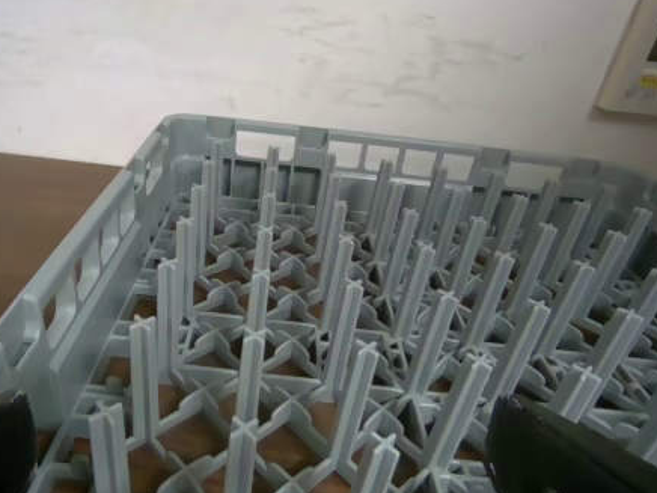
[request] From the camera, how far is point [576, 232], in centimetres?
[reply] Approx. 50.4 centimetres
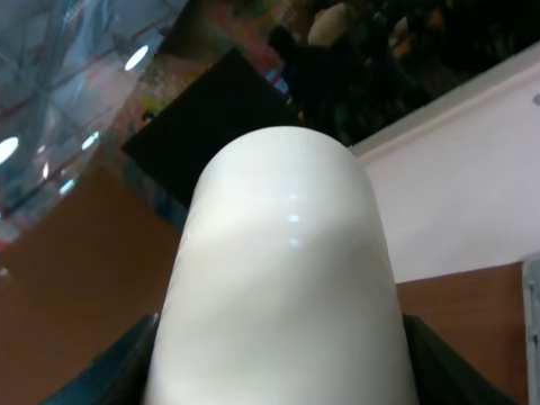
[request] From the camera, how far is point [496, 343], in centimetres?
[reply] Approx. 66.2 centimetres
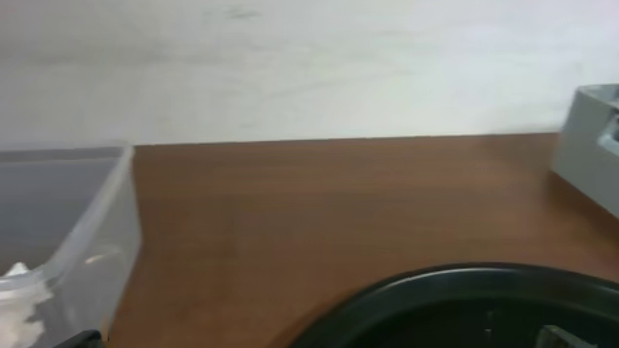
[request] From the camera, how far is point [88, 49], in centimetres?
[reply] Approx. 56.4 centimetres
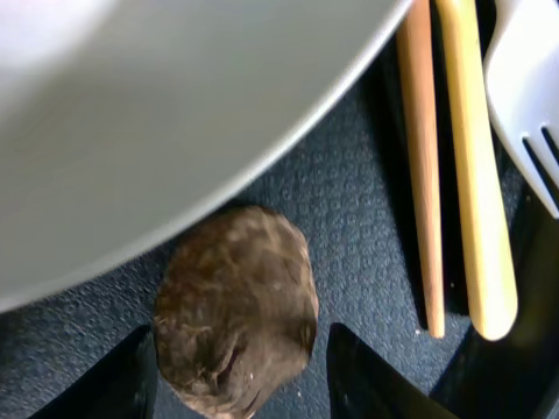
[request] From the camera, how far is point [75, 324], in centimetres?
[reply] Approx. 10.0 centimetres
